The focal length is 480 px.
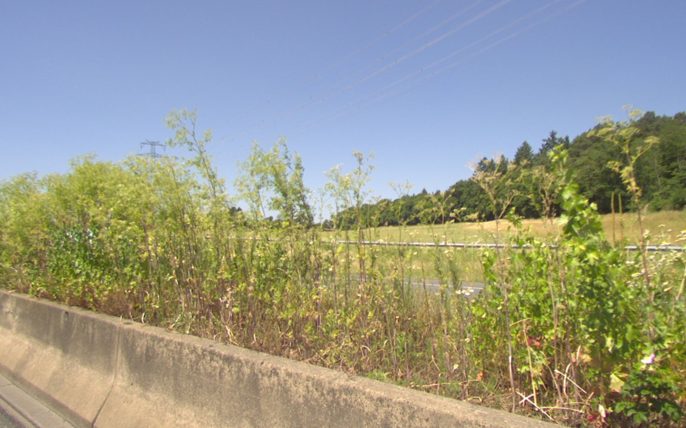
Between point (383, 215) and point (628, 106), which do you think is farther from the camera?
point (383, 215)

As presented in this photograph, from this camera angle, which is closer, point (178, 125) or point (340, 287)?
point (178, 125)

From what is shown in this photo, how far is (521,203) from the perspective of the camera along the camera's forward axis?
247 cm

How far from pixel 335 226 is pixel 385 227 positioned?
0.39 metres

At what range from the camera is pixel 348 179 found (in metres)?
3.16

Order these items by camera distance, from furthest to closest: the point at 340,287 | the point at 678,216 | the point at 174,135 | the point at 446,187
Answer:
the point at 678,216, the point at 340,287, the point at 174,135, the point at 446,187

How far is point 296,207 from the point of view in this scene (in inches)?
161

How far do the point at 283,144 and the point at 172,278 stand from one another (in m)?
1.58

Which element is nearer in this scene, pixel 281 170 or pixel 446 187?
pixel 446 187

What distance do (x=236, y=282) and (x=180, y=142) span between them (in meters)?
1.19

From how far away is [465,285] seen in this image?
334 cm

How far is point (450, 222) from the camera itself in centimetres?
231

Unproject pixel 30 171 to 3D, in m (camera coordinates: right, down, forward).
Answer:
(-5.41, -0.71, 8.25)

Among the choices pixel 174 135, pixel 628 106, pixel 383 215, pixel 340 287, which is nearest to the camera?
pixel 628 106

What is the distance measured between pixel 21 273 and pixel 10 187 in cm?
165

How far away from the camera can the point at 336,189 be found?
3.26m

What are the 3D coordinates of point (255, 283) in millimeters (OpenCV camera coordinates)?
(-735, 568, 4026)

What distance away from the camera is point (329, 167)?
144 inches

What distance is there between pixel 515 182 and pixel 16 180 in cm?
892

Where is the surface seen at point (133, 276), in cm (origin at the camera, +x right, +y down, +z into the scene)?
(-184, 54, 418)

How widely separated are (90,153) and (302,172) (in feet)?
12.1

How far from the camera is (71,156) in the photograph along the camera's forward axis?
221 inches

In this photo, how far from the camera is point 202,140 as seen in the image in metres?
3.88
